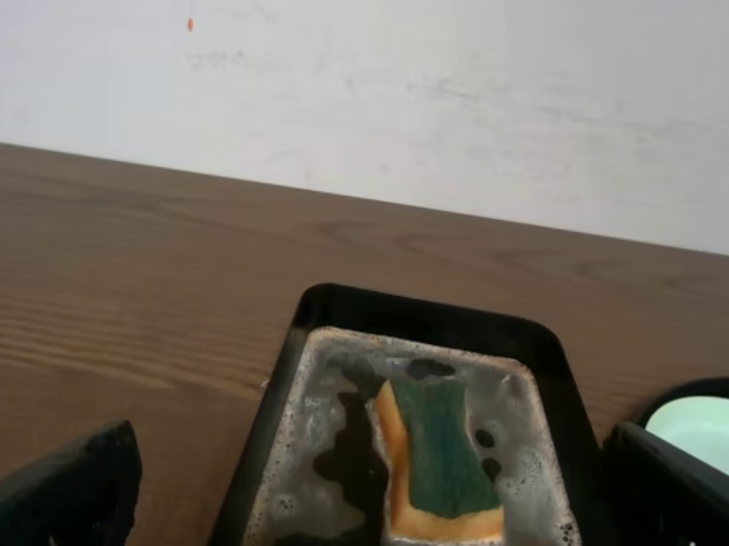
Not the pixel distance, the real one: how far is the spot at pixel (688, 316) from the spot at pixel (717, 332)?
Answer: I'd say 28 mm.
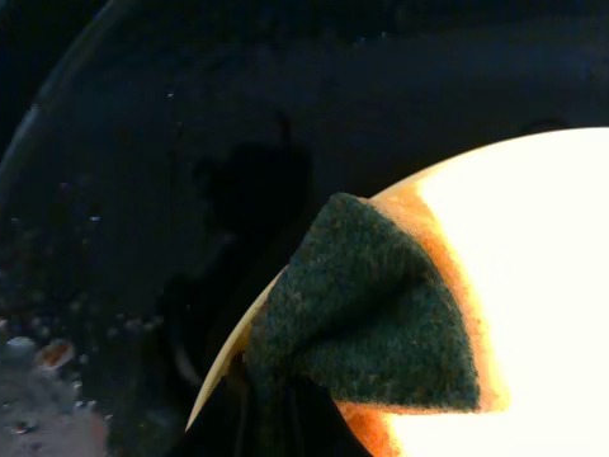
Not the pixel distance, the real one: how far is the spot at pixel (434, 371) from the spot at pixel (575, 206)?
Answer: I'd say 53 mm.
